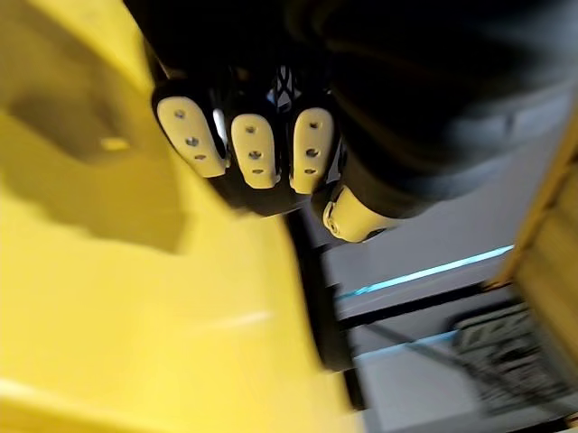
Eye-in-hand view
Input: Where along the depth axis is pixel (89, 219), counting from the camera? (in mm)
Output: ~73 millimetres.
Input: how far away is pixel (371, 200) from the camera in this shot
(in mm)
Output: ~76 millimetres.
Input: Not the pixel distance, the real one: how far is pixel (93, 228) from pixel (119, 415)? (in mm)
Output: ~47 millimetres.
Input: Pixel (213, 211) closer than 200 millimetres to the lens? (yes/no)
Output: Yes.
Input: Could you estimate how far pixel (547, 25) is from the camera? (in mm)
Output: ~37 millimetres.
